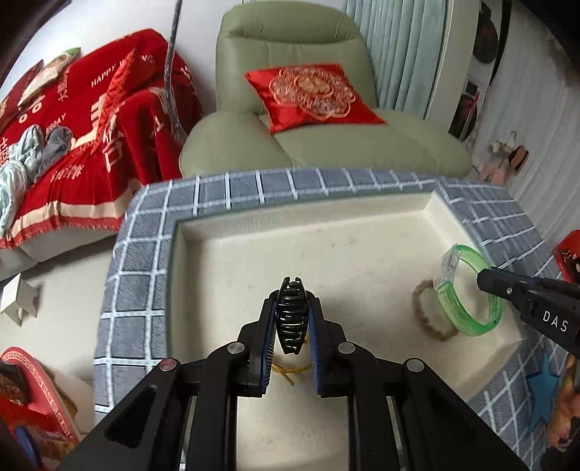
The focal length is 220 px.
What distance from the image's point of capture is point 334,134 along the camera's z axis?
0.577 meters

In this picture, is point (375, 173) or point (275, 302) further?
point (375, 173)

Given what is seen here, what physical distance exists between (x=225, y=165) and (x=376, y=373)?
44.8cm

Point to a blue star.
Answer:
(540,391)

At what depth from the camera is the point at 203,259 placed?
19.0 cm

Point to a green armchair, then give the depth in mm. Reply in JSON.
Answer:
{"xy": [307, 138], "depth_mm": 568}

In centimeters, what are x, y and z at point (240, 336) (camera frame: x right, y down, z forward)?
(-2.3, 3.8, 9.0)

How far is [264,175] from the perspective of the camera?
0.274 m

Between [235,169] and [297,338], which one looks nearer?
[297,338]

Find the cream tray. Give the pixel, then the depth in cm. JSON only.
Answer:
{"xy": [253, 253], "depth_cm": 19.7}

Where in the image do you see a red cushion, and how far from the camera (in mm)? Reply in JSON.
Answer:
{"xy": [312, 96], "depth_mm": 615}

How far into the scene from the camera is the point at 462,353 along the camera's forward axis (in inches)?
5.53

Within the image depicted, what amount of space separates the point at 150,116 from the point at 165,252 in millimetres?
527

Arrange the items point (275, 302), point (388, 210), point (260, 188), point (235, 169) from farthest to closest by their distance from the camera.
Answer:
1. point (235, 169)
2. point (260, 188)
3. point (388, 210)
4. point (275, 302)

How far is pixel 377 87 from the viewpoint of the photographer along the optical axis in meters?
0.919

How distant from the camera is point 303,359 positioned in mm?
142

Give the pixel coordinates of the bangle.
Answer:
[468, 289]

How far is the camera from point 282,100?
0.614 meters

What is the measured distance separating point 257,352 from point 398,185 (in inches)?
11.71

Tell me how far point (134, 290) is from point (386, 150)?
0.640 metres

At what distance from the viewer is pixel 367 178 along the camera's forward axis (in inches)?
11.36

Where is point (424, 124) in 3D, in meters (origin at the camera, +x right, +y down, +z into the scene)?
(0.541, -0.506, 0.698)

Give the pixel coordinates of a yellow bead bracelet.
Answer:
[290,371]
